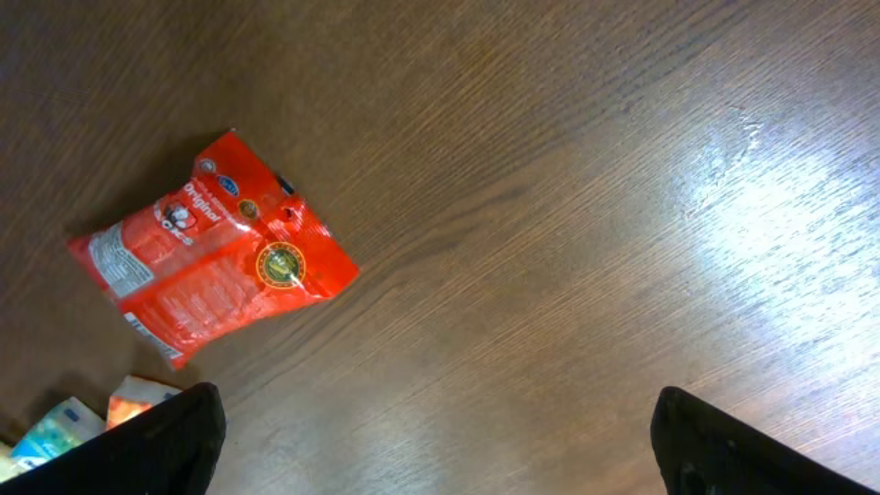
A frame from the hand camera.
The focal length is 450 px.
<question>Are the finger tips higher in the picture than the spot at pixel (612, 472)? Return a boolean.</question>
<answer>True.</answer>
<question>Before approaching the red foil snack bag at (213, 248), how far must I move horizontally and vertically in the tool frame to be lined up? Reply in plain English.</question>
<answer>In the gripper's own frame, pointing the fingers straight at the red foil snack bag at (213, 248) calls for a shift of 12.7 cm to the left and 3.5 cm down.</answer>
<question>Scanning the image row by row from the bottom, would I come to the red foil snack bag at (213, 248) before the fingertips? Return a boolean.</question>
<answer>False.</answer>
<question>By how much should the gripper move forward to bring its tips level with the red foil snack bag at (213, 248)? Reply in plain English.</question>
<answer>The approach depth from the fingertips to the red foil snack bag is about 15.7 cm.</answer>
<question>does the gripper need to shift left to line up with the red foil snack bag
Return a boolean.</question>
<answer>true</answer>
